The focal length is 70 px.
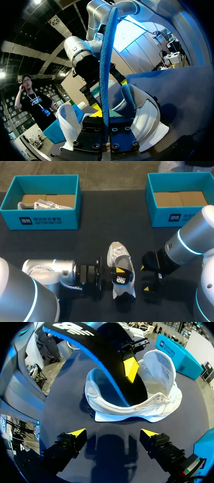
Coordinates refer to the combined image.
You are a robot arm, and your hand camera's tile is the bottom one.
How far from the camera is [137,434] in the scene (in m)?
0.170

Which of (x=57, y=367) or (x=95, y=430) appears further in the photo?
(x=57, y=367)

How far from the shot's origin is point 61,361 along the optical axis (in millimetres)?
1727

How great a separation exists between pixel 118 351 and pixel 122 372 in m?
0.083

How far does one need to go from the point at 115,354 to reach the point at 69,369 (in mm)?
293

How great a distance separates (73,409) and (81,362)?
0.790 feet

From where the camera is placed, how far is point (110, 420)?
18.5cm

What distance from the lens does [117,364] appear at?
0.098m

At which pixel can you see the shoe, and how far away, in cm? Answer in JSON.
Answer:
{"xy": [154, 404], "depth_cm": 12.3}

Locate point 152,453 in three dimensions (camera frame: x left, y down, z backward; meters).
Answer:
(-0.049, 0.058, -0.057)

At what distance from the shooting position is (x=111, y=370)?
90mm

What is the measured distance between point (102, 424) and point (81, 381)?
0.564ft

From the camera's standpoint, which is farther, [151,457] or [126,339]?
[126,339]

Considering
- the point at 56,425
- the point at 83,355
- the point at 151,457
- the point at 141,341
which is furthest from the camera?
the point at 83,355

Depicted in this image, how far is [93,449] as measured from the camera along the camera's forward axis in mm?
163

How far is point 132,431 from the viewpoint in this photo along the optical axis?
0.175m

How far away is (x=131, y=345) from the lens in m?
0.125

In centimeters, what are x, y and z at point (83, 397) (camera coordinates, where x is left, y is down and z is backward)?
(7.4, -1.7, -22.8)
